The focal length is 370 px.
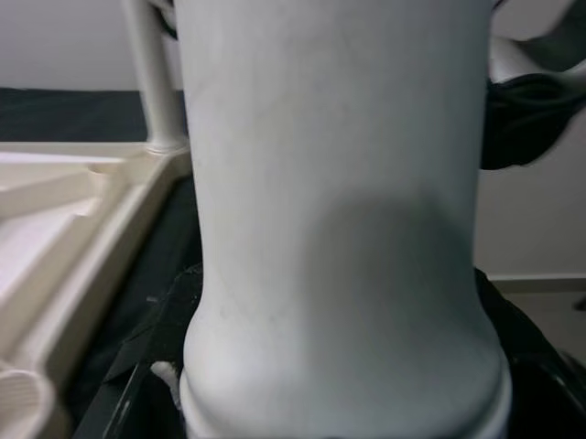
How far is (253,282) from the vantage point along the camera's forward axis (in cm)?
5.6

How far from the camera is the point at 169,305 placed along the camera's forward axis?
73 millimetres

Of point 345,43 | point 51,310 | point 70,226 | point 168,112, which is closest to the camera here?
point 345,43

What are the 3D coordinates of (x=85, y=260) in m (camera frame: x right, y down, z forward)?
(-0.174, 0.034, 0.305)

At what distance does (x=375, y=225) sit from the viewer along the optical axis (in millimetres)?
52

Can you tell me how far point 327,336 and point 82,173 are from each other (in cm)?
42.2

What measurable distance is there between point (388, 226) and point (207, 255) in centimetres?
3.0

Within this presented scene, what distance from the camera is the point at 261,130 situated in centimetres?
5.0

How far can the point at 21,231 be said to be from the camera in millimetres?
377

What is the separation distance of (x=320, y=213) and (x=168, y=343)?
0.036m

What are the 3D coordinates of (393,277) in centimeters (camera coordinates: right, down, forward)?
(1.4, 0.8, 5.4)

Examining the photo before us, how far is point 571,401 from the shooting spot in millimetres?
59

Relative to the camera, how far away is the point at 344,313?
0.177 feet

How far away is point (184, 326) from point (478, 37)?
0.211 ft

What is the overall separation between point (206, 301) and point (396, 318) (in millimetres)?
30

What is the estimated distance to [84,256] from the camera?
31.1 cm

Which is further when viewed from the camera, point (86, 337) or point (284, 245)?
point (86, 337)

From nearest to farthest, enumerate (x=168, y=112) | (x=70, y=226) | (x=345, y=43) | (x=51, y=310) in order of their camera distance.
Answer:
(x=345, y=43)
(x=51, y=310)
(x=70, y=226)
(x=168, y=112)

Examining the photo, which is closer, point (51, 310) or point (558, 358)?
point (558, 358)

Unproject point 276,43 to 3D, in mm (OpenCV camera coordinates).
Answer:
(-2, -22, 46)

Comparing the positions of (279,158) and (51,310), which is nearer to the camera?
(279,158)

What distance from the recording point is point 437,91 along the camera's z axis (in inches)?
1.79

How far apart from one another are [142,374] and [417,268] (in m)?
0.047
